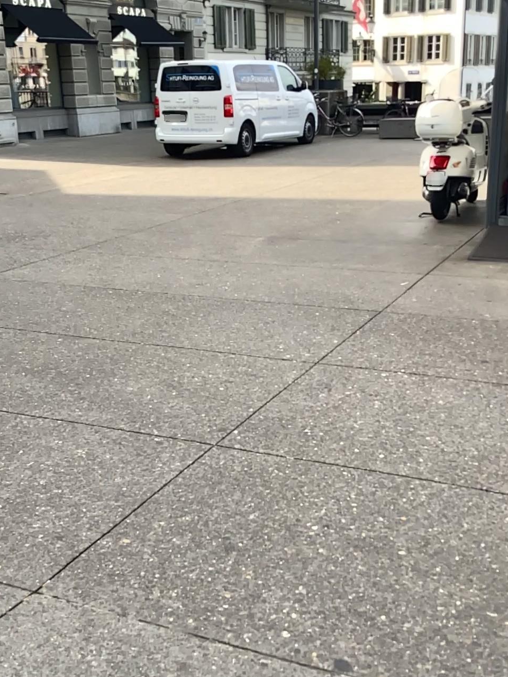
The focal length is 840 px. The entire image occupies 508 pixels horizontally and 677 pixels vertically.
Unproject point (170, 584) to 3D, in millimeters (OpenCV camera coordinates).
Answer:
(-249, 734, 2517)

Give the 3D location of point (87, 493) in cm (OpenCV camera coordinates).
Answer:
(-61, 57, 310)

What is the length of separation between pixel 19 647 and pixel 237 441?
4.58ft

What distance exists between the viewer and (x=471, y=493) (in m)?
2.95

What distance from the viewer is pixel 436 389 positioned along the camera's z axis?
3907mm

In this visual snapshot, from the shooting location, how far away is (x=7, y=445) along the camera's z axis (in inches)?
139

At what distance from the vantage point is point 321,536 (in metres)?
2.74

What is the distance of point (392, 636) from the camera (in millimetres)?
2235

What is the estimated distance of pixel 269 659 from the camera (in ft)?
7.12

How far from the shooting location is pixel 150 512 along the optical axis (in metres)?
2.94

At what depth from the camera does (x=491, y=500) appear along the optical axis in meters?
2.89

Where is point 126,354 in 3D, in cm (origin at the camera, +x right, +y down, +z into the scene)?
(-68, 9, 455)

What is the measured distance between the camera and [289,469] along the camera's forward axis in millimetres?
3208
